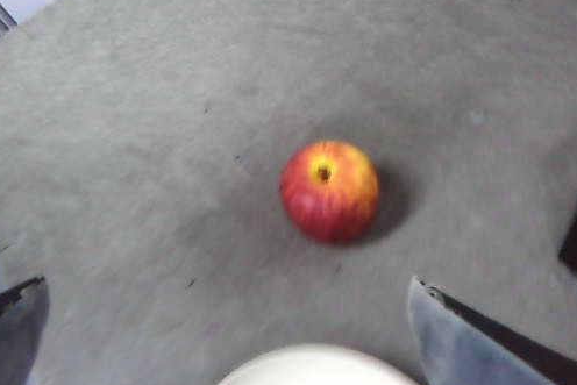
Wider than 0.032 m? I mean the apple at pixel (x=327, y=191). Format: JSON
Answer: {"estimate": true}
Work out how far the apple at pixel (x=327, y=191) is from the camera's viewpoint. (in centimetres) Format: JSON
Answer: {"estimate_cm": 36.4}
